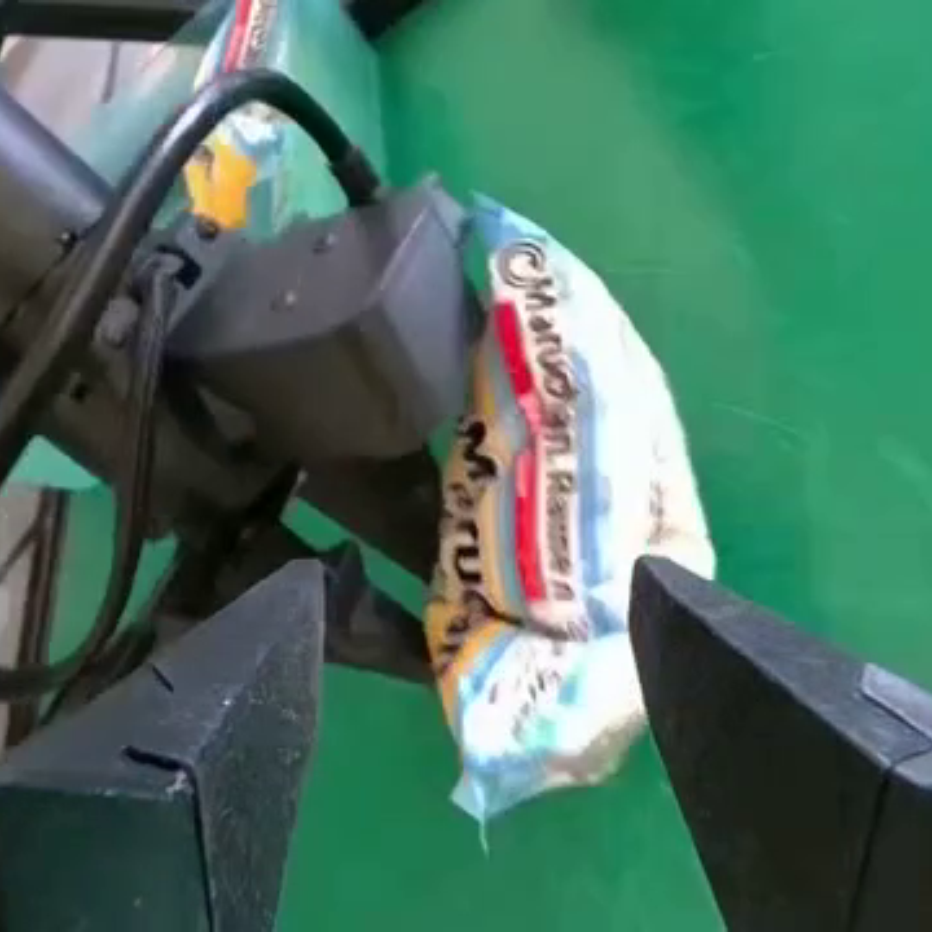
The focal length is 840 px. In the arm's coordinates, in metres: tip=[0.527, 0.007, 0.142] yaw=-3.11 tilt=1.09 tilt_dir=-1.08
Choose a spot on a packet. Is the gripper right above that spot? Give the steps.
Packet: at (565, 493)
Where the gripper would land: (826, 777)
Gap right in the image: about -0.011 m
Gap up in the image: about 0.040 m
Image right, in the arm's axes = (cos(yaw), sin(yaw)) = (cos(-3.11), sin(-3.11)) = (-1.000, -0.032)
Image up, in the arm's axes = (-sin(yaw), cos(yaw)) = (0.032, -1.000)
Move = gap right * image right + gap up * image up = -0.011 * (-1.000, -0.032) + 0.040 * (0.032, -1.000) = (0.012, -0.040) m
Target = tip + move = (0.527, 0.007) + (0.012, -0.040) = (0.539, -0.033) m
Length of the move = sqrt(0.012^2 + (-0.040)^2) = 0.042 m
Lined up (within 0.02 m)? 0.042 >= 0.02, so no
